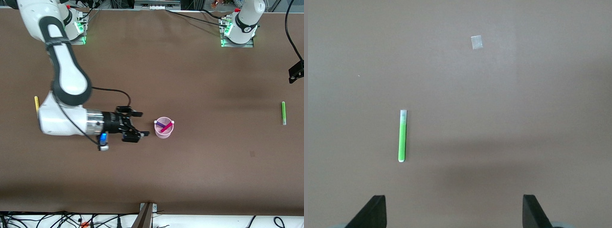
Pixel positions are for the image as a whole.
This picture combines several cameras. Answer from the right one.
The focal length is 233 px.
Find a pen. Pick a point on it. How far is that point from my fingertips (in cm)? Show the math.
Where the fingertips would meet: pixel (455, 199), depth ≈ 16.4 cm
Pen: pixel (402, 136), depth ≈ 58.0 cm
Ahead = object depth − fingertip depth = 58.0 − 16.4 = 41.6 cm
Right of the fingertips ≈ -15.7 cm
Down from the fingertips ≈ -0.1 cm
Straight-line distance = √(ahead² + right² + down²) = √(41.6² + (-15.7)² + (-0.1)²) = 44.5 cm
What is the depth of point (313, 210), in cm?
62.4
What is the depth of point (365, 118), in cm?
58.8
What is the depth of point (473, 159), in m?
0.581
